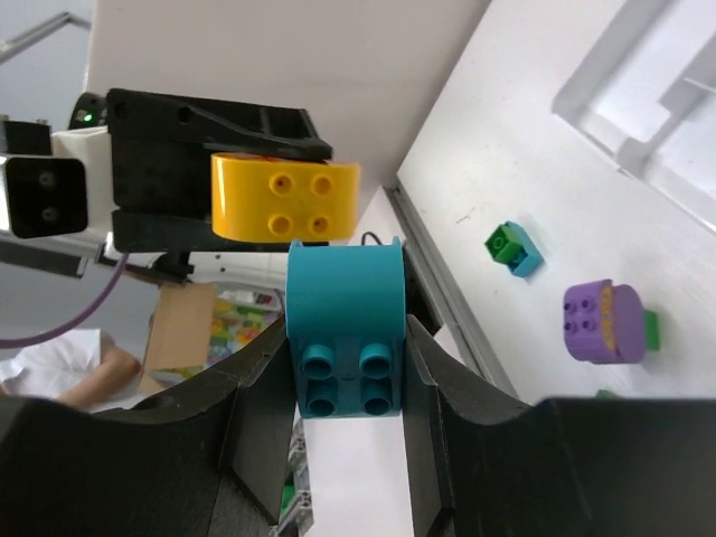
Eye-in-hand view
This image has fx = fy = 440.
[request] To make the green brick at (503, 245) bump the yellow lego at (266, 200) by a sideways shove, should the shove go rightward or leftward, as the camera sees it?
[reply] leftward
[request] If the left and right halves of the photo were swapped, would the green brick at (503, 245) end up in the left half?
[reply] yes
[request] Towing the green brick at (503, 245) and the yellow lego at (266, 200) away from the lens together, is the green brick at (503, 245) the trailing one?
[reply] no
